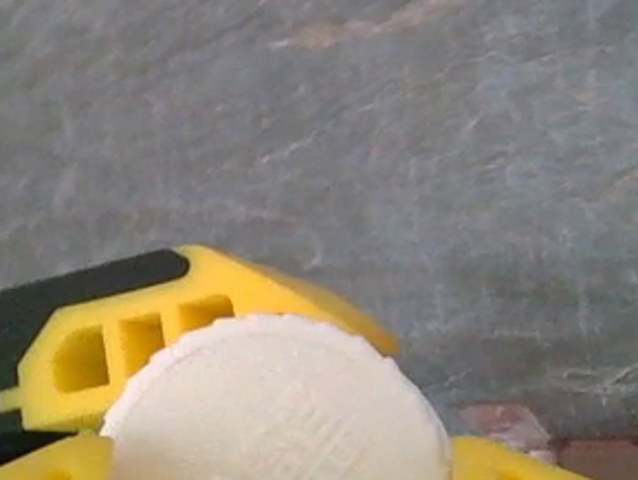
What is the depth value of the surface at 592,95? 33.2 cm
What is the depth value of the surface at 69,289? 15.2 cm
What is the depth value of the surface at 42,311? 15.2 cm
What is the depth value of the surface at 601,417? 33.2 cm
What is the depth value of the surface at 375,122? 37.4 cm
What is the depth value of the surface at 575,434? 33.6 cm
